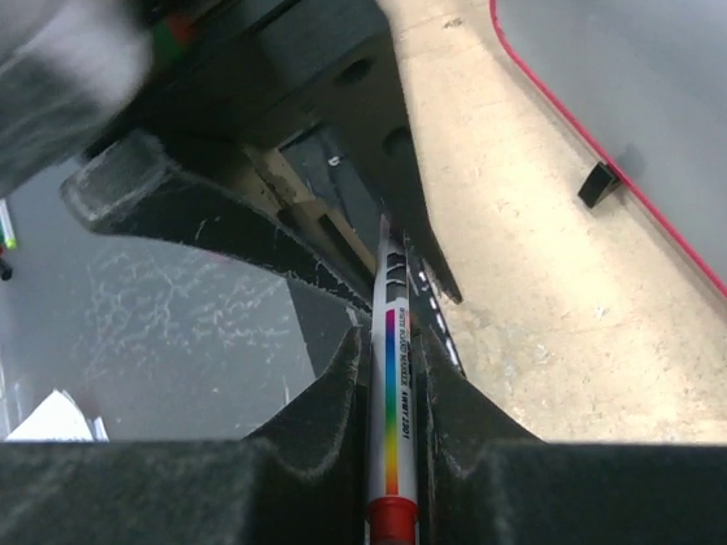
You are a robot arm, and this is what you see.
Of the two, the spot at (553,52) and the spot at (297,543), the one nearest the camera is the spot at (297,543).
Taking depth into account, the spot at (297,543) and the spot at (553,52) are 12.8 inches apart.
From the viewpoint, the spot at (580,18) is farther than the spot at (262,52) by approximately 6.4 inches.
Comparing how far the spot at (669,304) and the spot at (386,247) are from the camera, the nearer is the spot at (386,247).
The spot at (143,254) sits 21.6 inches from the camera.
